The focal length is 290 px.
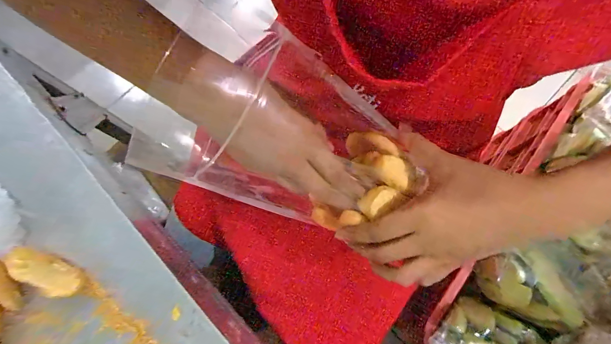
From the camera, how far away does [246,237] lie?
504mm

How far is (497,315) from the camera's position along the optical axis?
0.401m

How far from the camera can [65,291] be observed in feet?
1.102

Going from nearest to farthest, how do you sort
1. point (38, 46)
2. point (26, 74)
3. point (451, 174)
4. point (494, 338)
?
point (451, 174) < point (494, 338) < point (26, 74) < point (38, 46)

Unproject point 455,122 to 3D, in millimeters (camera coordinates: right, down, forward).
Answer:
(134, -44, 261)

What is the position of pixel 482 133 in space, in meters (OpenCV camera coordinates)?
(0.151, -0.033, 0.248)

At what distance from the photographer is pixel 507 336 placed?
391mm

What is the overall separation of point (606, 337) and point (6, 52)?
949 millimetres

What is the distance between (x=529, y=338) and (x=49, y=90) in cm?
88.2

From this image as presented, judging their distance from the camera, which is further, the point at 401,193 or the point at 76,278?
the point at 76,278

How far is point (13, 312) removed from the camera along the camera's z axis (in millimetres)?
348

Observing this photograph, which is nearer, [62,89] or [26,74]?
[26,74]

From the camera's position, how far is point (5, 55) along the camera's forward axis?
1.581 feet

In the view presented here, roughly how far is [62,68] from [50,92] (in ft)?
0.839

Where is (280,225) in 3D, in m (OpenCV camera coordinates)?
(-0.043, 0.096, 0.523)

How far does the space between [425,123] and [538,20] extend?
0.108 m

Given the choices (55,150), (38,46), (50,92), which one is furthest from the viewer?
(55,150)

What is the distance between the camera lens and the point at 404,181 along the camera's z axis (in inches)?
10.91

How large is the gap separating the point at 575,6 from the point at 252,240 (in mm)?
475

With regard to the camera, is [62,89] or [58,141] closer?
[62,89]

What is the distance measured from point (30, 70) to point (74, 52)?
0.374m

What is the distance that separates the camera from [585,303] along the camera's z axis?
386 millimetres

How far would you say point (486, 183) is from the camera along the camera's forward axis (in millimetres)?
247
